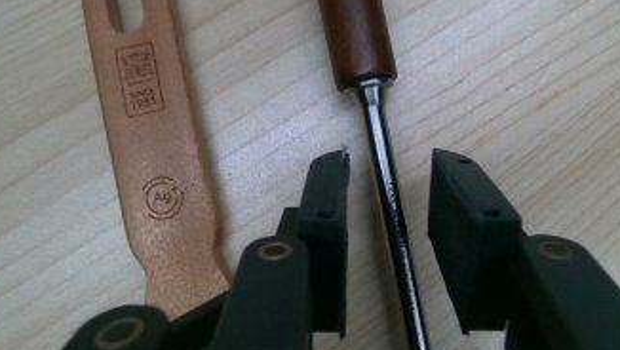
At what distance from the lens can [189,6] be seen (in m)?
0.128

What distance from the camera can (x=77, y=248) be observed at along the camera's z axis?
0.414 ft

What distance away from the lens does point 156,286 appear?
117 millimetres

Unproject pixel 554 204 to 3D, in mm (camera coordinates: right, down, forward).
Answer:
(73, 9, 118)

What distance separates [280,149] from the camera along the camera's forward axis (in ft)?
0.406

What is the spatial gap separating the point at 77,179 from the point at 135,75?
0.119 feet

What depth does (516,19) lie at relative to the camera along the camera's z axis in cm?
12.1

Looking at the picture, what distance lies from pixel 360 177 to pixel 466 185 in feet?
0.150

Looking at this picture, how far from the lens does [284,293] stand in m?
0.061

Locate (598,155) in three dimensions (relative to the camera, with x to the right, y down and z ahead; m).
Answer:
(0.088, -0.006, 0.117)

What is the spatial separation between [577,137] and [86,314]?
0.154 m

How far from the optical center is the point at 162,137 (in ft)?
0.386

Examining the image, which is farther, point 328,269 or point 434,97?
point 434,97

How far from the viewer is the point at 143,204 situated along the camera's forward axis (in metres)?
0.117

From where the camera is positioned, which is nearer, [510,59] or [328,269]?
[328,269]

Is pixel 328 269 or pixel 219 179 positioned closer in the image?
pixel 328 269

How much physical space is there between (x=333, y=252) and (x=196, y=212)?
0.180ft

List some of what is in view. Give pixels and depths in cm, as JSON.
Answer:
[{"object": "dark wooden handle", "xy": [352, 4], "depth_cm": 10.9}, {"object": "pale wooden utensil handle", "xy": [147, 115], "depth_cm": 11.8}, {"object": "thin metal shaft", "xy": [390, 210], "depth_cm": 9.3}]
